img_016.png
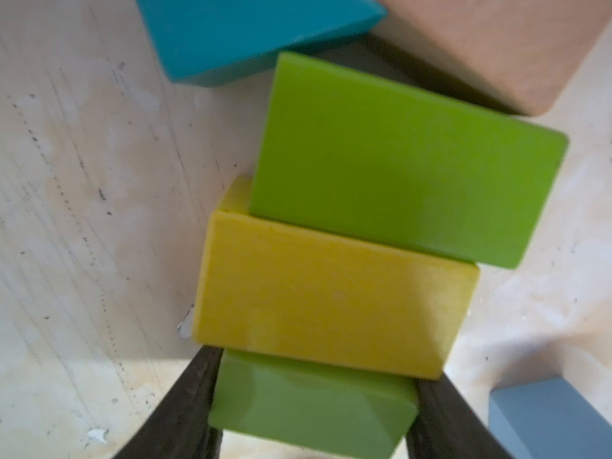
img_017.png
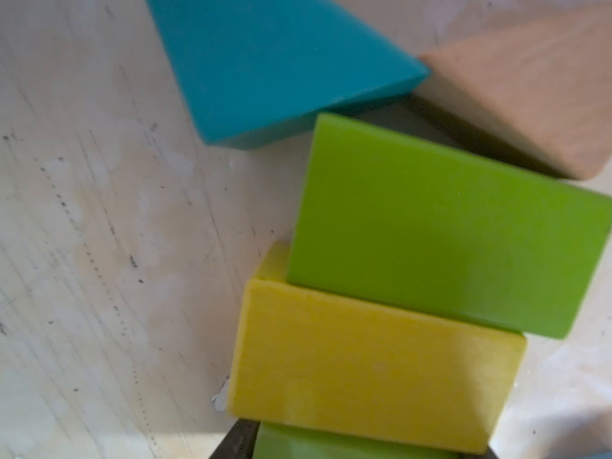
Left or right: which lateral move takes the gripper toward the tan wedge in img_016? right
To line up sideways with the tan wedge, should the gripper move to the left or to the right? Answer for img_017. right
